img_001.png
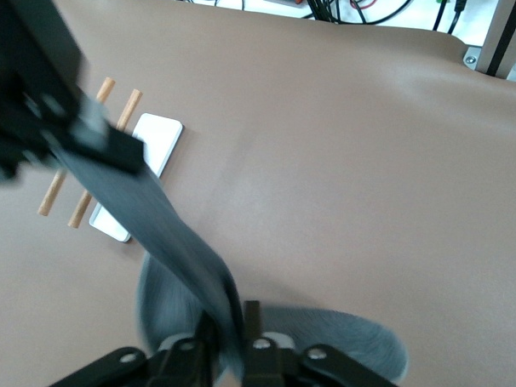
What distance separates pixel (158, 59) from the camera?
approximately 684 mm
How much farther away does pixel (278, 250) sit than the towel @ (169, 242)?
approximately 321 mm
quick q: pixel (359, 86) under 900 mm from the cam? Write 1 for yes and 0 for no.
1
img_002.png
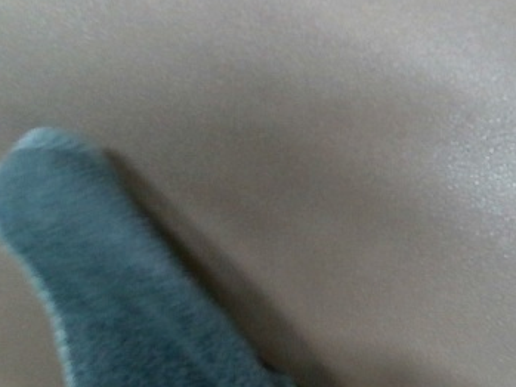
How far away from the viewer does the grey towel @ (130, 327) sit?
approximately 141 mm
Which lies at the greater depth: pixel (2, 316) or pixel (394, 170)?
pixel (2, 316)
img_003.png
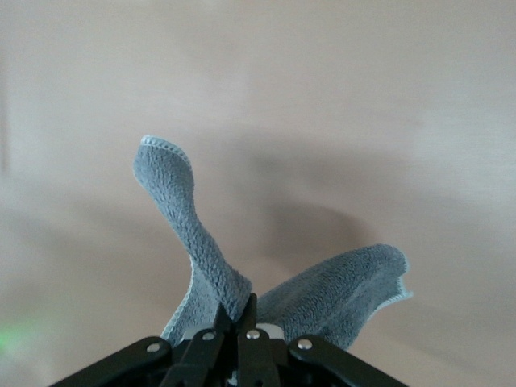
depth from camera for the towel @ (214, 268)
approximately 150 mm
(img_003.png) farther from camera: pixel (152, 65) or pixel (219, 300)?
pixel (152, 65)
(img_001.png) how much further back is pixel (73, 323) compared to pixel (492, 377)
approximately 219 mm
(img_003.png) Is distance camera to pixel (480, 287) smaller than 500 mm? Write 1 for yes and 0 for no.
1
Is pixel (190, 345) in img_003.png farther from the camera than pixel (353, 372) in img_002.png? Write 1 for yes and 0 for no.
0
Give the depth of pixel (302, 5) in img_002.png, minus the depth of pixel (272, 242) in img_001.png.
-331 mm
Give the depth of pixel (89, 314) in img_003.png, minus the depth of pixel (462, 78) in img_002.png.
426 mm
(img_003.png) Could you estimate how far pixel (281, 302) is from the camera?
approximately 172 mm
